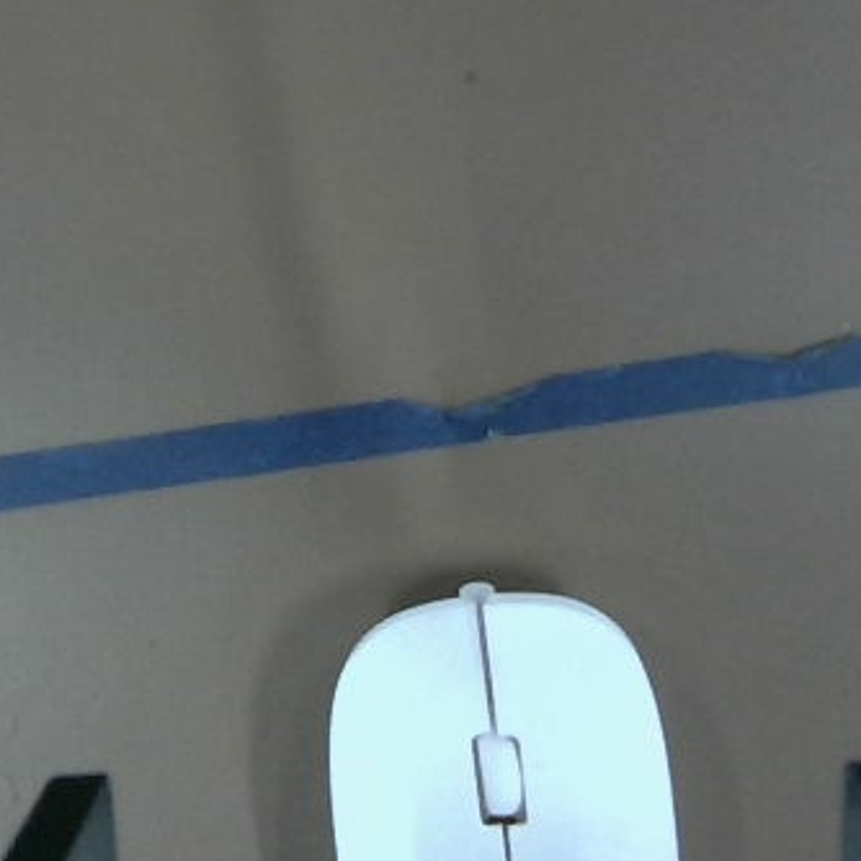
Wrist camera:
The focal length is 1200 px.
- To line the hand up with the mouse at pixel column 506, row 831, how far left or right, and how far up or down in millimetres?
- right by 9 mm, then down by 23 mm
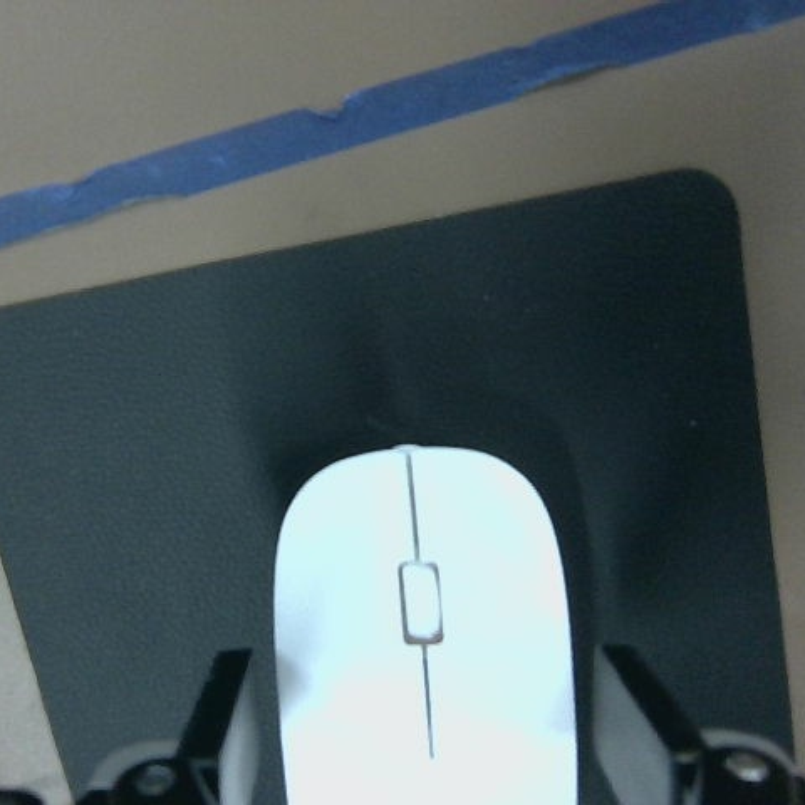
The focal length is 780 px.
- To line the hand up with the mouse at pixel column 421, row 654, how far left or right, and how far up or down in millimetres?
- left by 1 mm, then up by 8 mm
